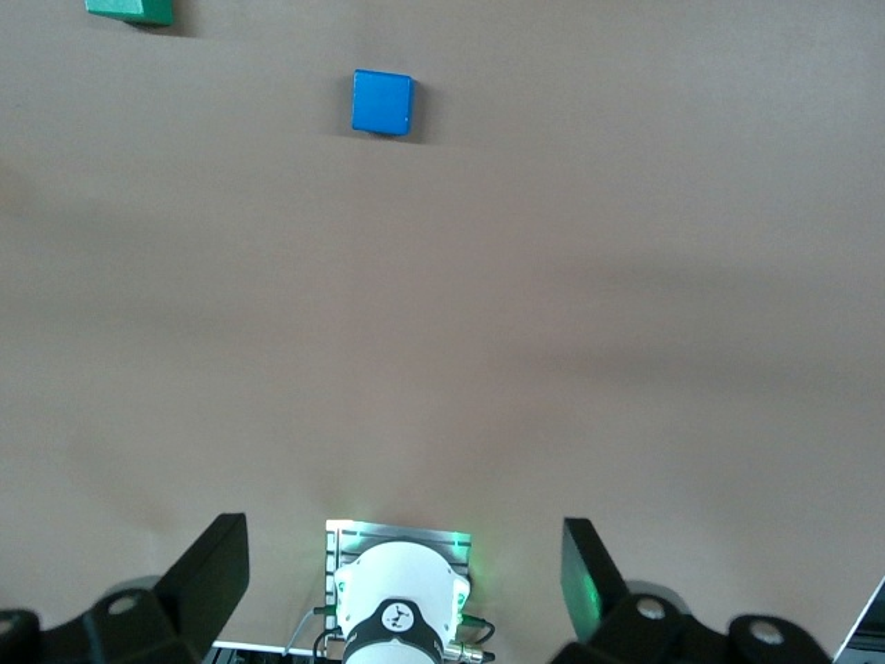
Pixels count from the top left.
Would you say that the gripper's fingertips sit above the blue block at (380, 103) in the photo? No.
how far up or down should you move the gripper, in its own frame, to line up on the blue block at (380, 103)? Up by 8.9 inches.
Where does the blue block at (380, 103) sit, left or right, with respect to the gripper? Left.
